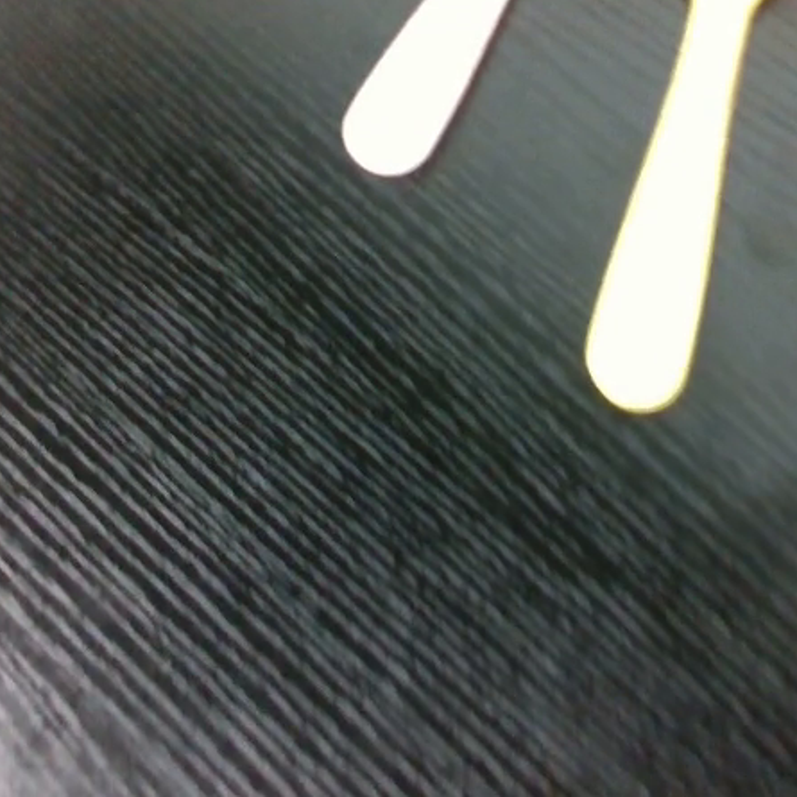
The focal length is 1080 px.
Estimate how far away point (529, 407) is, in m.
0.260
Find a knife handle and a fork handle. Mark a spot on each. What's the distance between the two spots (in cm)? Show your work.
Knife handle: pixel (432, 61), depth ≈ 27.9 cm
Fork handle: pixel (672, 208), depth ≈ 26.1 cm
Difference across the image ≈ 7.1 cm
Depth difference = 27.9 − 26.1 = 1.8 cm
Total distance = √(difference across the image² + depth difference²) = √(7.1² + 1.8²) = 7.3 cm
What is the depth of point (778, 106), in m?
0.276
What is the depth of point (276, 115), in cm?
28.1
